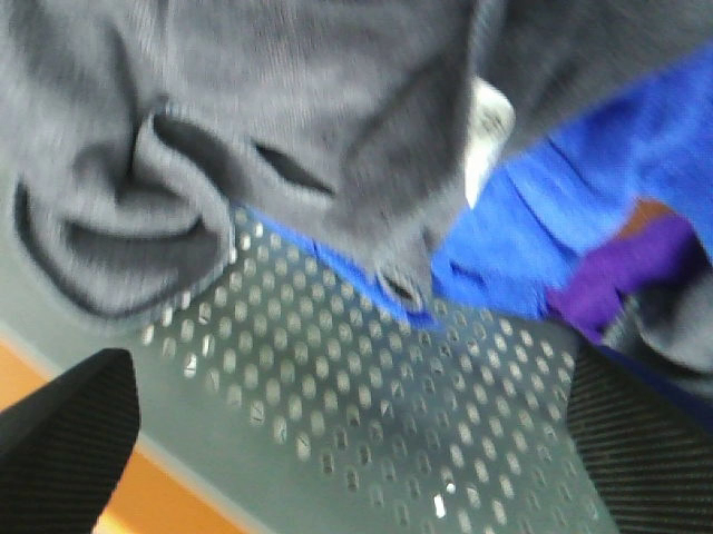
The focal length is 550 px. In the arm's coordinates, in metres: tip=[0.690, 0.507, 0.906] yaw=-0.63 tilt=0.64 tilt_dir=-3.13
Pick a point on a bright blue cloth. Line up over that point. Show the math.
Bright blue cloth: pixel (557, 223)
Spot straight below the gripper: (505, 167)
Gap right in the picture ≈ 0.021 m
Gap up in the picture ≈ -0.019 m
Picture right, in the arm's axes = (cos(yaw), sin(yaw)) = (cos(-0.63), sin(-0.63)) = (0.808, -0.589)
Picture up, in the arm's axes = (-sin(yaw), cos(yaw)) = (0.589, 0.808)
Move = gap right × picture right + gap up × picture up = 0.021 × (0.808, -0.589) + (-0.019) × (0.589, 0.808) = (0.006, -0.028) m
Goal = tip + move = (0.690, 0.507) + (0.006, -0.028) = (0.696, 0.479) m
Distance to move = √(0.006² + (-0.028)²) = 0.029 m
Already lined up (within 0.02 m)? 0.029 ≥ 0.02, so no
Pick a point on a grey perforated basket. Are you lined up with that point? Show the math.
Grey perforated basket: pixel (368, 389)
Spot straight below the gripper: (505, 167)
Gap right in the picture ≈ -0.022 m
Gap up in the picture ≈ -0.088 m
Picture right, in the arm's axes = (cos(yaw), sin(yaw)) = (cos(-0.63), sin(-0.63)) = (0.808, -0.589)
Picture up, in the arm's axes = (-sin(yaw), cos(yaw)) = (0.589, 0.808)
Move = gap right × picture right + gap up × picture up = -0.022 × (0.808, -0.589) + (-0.088) × (0.589, 0.808) = (-0.070, -0.058) m
Goal = tip + move = (0.690, 0.507) + (-0.070, -0.058) = (0.620, 0.449) m
Distance to move = √((-0.070)² + (-0.058)²) = 0.091 m
Lined up (within 0.02 m)? 0.091 ≥ 0.02, so no
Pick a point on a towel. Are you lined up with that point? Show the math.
Towel: pixel (280, 124)
Spot straight below the gripper: (505, 167)
Gap right in the picture ≈ -0.079 m
Gap up in the picture ≈ 0.002 m
Picture right, in the arm's axes = (cos(yaw), sin(yaw)) = (cos(-0.63), sin(-0.63)) = (0.808, -0.589)
Picture up, in the arm's axes = (-sin(yaw), cos(yaw)) = (0.589, 0.808)
Move = gap right × picture right + gap up × picture up = -0.079 × (0.808, -0.589) + 0.002 × (0.589, 0.808) = (-0.063, 0.048) m
Goal = tip + move = (0.690, 0.507) + (-0.063, 0.048) = (0.627, 0.555) m
Distance to move = √((-0.063)² + 0.048²) = 0.079 m
Lined up (within 0.02 m)? 0.079 ≥ 0.02, so no
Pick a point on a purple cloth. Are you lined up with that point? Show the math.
Purple cloth: pixel (624, 273)
Spot straight below the gripper: (505, 167)
Gap right in the picture ≈ 0.050 m
Gap up in the picture ≈ -0.055 m
Picture right, in the arm's axes = (cos(yaw), sin(yaw)) = (cos(-0.63), sin(-0.63)) = (0.808, -0.589)
Picture up, in the arm's axes = (-sin(yaw), cos(yaw)) = (0.589, 0.808)
Move = gap right × picture right + gap up × picture up = 0.050 × (0.808, -0.589) + (-0.055) × (0.589, 0.808) = (0.008, -0.074) m
Goal = tip + move = (0.690, 0.507) + (0.008, -0.074) = (0.698, 0.433) m
Distance to move = √(0.008² + (-0.074)²) = 0.074 m
Lined up (within 0.02 m)? 0.074 ≥ 0.02, so no
